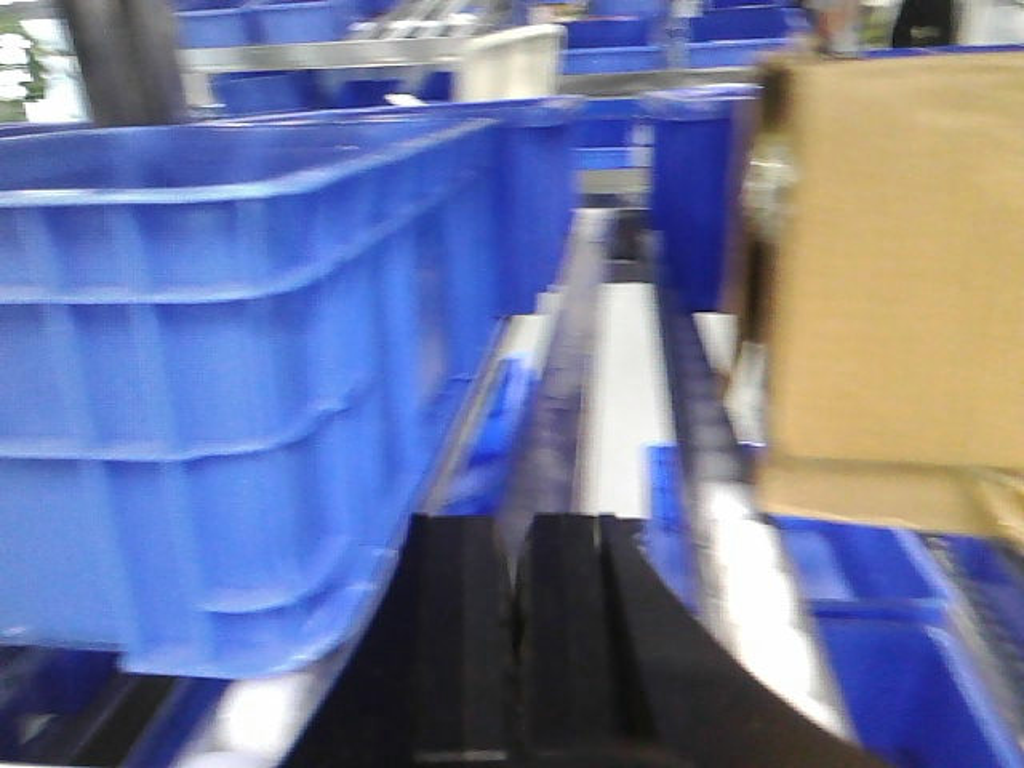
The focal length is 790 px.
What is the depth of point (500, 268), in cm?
63.8
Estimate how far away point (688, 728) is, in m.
0.07
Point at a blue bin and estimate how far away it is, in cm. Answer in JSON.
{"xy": [698, 127], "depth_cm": 64.6}
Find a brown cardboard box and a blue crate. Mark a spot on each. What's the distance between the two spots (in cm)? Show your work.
Brown cardboard box: pixel (893, 288), depth ≈ 30.0 cm
Blue crate: pixel (247, 312), depth ≈ 23.3 cm
Gap in the image plane ≈ 22.1 cm
Depth gap = 30.0 − 23.3 = 6.7 cm
Total distance = √(gap in the image plane² + depth gap²) = √(22.1² + 6.7²) = 23.1 cm
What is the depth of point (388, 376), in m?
0.33
